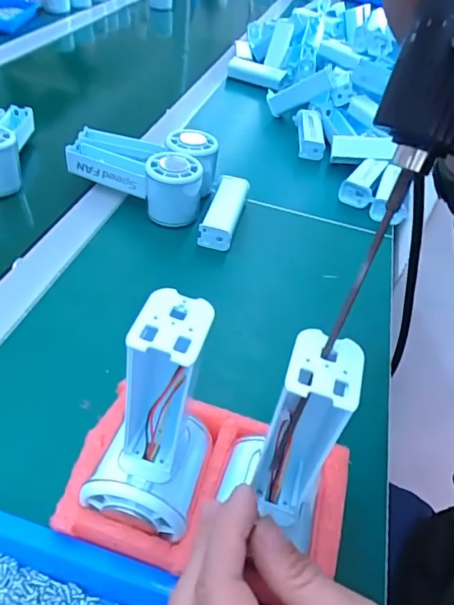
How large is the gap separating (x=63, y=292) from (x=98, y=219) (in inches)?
4.61

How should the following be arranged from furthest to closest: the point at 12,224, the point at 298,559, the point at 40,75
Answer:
the point at 40,75, the point at 12,224, the point at 298,559

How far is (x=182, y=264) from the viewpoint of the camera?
48.0cm

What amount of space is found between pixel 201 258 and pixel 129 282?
79 mm

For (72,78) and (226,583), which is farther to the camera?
(72,78)

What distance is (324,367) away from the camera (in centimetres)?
17.1

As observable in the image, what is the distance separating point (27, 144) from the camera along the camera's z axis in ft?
2.125

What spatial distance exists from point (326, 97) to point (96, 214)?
1.403ft

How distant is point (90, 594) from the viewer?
247mm

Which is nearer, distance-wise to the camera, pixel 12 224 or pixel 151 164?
pixel 151 164

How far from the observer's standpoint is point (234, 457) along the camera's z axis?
259 mm

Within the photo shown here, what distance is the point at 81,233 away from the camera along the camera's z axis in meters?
0.486

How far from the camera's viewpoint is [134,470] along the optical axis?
0.231 meters

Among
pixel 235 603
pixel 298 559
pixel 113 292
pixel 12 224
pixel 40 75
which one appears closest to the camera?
pixel 235 603

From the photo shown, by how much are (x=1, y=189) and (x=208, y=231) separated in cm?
23.6

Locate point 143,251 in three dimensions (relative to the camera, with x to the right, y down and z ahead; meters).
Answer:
(-0.084, -0.052, 0.480)

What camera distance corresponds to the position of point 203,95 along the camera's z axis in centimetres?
93.2

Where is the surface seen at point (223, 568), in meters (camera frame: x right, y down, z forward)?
(-0.001, 0.094, 0.169)

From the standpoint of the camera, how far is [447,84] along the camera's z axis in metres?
0.131

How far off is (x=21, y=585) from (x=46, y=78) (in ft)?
5.031

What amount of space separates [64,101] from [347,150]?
125.5cm

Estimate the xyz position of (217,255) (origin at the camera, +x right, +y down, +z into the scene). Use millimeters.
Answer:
(-10, -48, 485)

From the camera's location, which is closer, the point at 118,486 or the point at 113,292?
the point at 118,486
